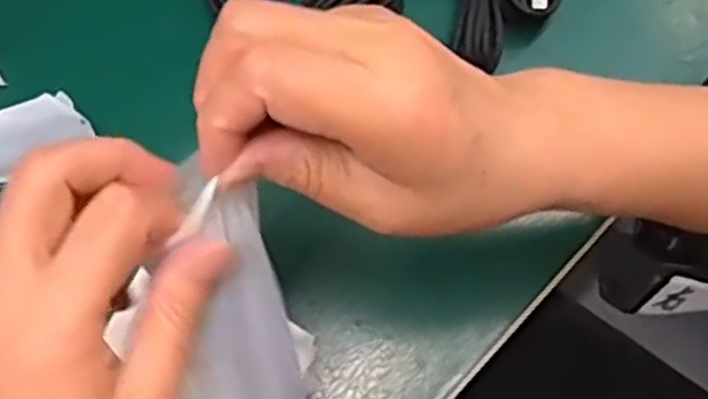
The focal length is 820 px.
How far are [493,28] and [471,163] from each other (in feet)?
0.601

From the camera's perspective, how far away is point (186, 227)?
248 mm

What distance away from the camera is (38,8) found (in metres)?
0.515

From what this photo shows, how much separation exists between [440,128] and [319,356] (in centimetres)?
18.7

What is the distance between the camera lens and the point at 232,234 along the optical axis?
0.884ft

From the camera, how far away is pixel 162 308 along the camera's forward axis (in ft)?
0.802

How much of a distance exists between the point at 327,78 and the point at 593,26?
42.7cm

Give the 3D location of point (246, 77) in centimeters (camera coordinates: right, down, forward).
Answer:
(-3.0, -3.4, 22.6)

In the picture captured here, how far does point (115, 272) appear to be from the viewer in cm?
22.7

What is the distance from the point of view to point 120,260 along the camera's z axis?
22.8 centimetres

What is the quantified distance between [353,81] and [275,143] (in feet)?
0.112

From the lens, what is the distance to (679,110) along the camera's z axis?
1.029 ft

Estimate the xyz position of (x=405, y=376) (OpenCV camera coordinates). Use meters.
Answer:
(0.022, 0.081, 0.395)

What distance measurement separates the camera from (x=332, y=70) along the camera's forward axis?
9.08 inches

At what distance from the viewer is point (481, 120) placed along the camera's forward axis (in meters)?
0.258

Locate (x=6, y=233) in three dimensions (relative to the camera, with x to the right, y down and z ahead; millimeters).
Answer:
(-101, 10, 231)

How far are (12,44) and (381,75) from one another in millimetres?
370

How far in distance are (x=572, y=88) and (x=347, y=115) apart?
0.105 metres
